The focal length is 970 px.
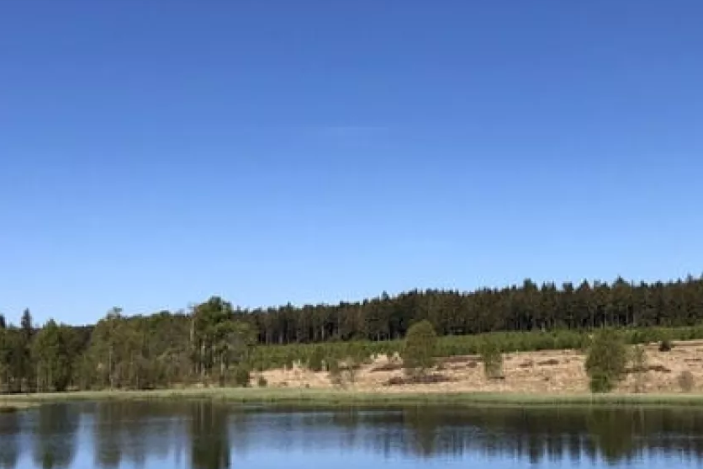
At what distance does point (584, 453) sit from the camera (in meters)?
49.3

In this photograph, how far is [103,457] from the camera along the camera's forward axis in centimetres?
5390

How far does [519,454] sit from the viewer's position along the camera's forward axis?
50.1 m

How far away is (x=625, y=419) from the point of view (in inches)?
2660

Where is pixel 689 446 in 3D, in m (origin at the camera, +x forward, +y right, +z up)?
(50.57, 18.12, -11.37)

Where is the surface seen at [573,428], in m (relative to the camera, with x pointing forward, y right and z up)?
(62.78, 14.67, -12.76)

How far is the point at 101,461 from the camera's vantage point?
5212 cm

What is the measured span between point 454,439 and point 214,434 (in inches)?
697

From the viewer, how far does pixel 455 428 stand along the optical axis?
6599 cm

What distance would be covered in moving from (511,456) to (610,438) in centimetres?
967

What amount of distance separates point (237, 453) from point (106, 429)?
21.1 m

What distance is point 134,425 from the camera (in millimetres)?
75461

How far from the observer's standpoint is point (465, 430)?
63.8 metres

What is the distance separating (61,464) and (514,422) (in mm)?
31986

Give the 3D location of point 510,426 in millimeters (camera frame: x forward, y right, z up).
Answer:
(65620, 10944, -13151)

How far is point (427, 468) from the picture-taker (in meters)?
46.1
